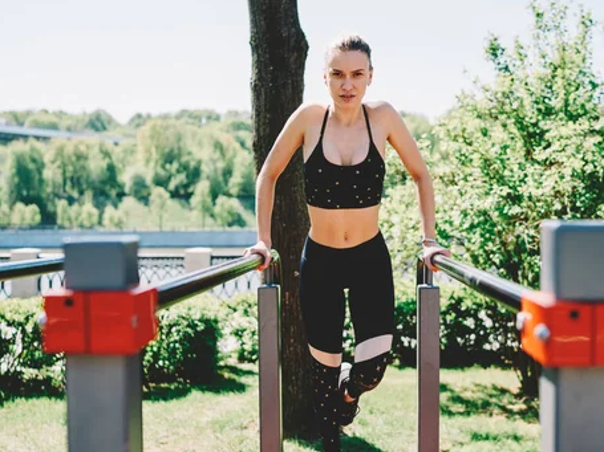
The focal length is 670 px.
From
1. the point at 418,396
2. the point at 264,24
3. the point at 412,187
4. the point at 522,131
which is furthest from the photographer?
the point at 412,187

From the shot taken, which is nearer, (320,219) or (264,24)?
(320,219)

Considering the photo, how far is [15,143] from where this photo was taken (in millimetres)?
53526

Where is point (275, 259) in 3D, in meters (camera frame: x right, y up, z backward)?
(-0.11, -0.14, -2.76)

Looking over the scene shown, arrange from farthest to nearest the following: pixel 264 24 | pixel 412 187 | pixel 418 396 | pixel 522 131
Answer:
1. pixel 412 187
2. pixel 522 131
3. pixel 264 24
4. pixel 418 396

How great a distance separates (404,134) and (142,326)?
83.9 inches

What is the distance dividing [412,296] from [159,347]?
3.11 m

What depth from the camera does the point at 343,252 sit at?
2.91m

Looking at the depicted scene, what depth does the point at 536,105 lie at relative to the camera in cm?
646

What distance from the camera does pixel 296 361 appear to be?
538cm

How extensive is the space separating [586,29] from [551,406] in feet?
21.7

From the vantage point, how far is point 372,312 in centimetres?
286

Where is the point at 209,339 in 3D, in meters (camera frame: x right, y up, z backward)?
(-1.00, -1.23, -7.29)

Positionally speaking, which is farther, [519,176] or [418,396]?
[519,176]

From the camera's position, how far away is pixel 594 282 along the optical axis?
1002 millimetres

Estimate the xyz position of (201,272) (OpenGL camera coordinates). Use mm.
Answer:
(-252, -116, -1693)

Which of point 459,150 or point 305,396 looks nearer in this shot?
point 305,396

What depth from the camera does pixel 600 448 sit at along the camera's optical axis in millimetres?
1014

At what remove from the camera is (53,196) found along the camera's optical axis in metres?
53.3

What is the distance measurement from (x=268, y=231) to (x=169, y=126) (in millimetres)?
60749

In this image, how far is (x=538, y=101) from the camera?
647cm

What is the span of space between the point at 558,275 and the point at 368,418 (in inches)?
208

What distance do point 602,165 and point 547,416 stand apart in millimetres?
5107
